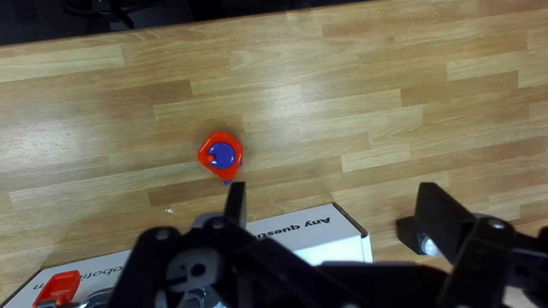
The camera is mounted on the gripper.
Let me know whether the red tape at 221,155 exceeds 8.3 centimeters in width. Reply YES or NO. NO.
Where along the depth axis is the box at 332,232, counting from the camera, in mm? 373 millimeters.
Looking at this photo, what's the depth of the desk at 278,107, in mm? 429 millimeters.
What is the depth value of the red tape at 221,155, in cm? 39.7 centimeters.
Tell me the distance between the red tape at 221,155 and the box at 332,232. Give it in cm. 16.6 centimeters.
